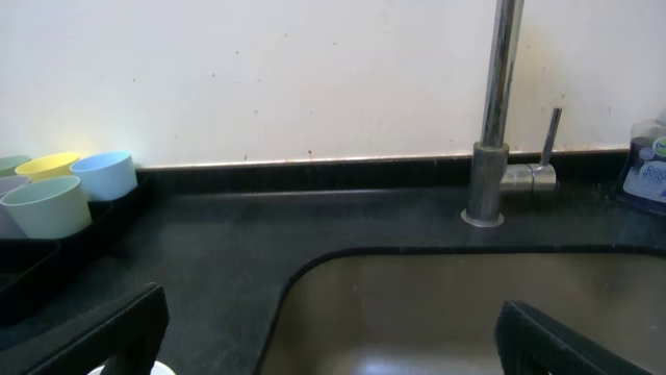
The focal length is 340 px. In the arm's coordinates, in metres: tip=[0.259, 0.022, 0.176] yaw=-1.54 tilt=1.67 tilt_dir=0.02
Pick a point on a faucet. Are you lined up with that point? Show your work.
Faucet: at (495, 177)
Where the gripper would land if it went straight down: below the picture
Error right in the picture ≈ 0.158 m
Error up in the picture ≈ 0.300 m
Picture right, in the arm's axes = (cos(yaw), sin(yaw)) = (cos(-1.54), sin(-1.54)) = (0.031, -1.000)
Picture up, in the arm's axes = (-sin(yaw), cos(yaw)) = (1.000, 0.031)
Move = error right × picture right + error up × picture up = 0.158 × (0.031, -1.000) + 0.300 × (1.000, 0.031) = (0.305, -0.149) m
Goal = tip + move = (0.259, 0.022) + (0.305, -0.149) = (0.564, -0.127) m
Length of the move = √(0.305² + (-0.149)²) = 0.339 m
Lined up (within 0.02 m)? 0.339 ≥ 0.02, so no
